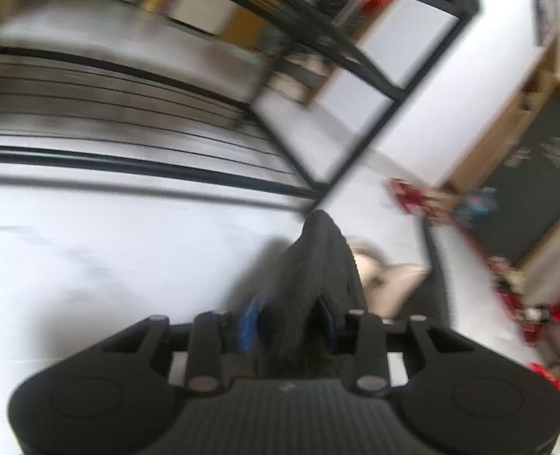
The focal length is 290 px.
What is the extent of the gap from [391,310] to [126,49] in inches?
38.08

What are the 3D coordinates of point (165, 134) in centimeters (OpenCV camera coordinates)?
(-17.5, -14.2, 39.6)

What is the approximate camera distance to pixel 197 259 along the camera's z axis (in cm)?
26.3

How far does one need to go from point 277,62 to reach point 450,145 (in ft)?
4.08

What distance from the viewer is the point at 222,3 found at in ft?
5.72

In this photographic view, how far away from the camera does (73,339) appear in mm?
142

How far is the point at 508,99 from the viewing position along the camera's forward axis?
1254 millimetres

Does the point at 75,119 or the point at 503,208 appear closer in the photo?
the point at 75,119

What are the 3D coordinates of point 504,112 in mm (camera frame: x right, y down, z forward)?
(1544, -804, 1398)

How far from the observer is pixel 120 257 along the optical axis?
8.37 inches

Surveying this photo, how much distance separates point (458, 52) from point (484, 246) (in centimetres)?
202.4

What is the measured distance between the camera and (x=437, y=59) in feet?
1.00

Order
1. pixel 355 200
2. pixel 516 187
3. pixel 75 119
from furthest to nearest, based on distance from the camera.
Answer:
pixel 516 187
pixel 355 200
pixel 75 119

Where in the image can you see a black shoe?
[319,263]

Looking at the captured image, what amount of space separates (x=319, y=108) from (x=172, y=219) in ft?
3.73

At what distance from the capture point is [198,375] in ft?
0.20

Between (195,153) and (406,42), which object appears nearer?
(195,153)

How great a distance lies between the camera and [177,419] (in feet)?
0.15
